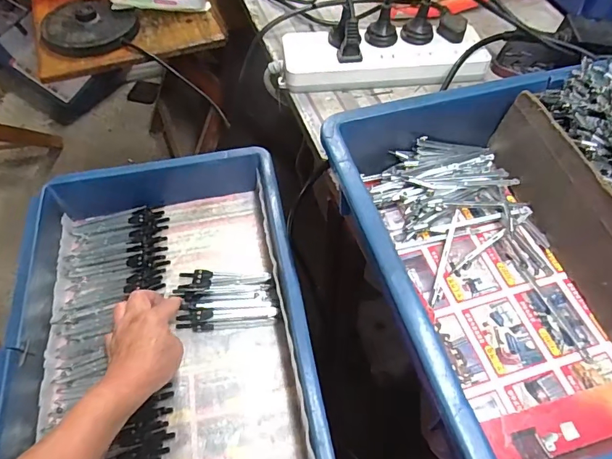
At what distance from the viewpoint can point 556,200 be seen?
1.132 feet

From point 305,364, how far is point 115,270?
27.1 centimetres

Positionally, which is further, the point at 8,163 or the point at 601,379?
the point at 8,163

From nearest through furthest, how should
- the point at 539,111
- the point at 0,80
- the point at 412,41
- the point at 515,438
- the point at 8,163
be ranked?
the point at 515,438
the point at 539,111
the point at 412,41
the point at 8,163
the point at 0,80

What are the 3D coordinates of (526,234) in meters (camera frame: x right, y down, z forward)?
(0.188, 0.004, 0.369)

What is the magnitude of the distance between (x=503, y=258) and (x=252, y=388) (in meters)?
0.28

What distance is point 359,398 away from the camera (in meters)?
0.53

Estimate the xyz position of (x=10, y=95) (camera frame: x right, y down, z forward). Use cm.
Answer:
(-93.3, -42.5, 140.3)

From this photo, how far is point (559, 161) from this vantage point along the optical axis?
0.33 meters

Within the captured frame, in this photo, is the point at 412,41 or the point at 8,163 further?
the point at 8,163

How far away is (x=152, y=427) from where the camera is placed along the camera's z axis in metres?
0.42

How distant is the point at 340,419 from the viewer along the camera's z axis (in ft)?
1.74

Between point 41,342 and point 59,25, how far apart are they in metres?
0.50

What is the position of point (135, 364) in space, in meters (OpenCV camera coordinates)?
(-0.149, 0.118, 0.387)

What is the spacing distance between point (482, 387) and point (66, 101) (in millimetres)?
1449

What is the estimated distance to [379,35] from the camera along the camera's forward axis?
0.47 metres

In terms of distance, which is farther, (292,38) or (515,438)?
(292,38)

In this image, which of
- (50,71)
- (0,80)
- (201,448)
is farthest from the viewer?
(0,80)

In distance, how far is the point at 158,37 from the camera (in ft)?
2.31

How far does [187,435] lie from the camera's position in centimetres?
44.1

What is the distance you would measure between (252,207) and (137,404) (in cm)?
29.5

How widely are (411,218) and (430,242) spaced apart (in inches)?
1.05

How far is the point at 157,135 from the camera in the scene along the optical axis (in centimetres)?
128.9
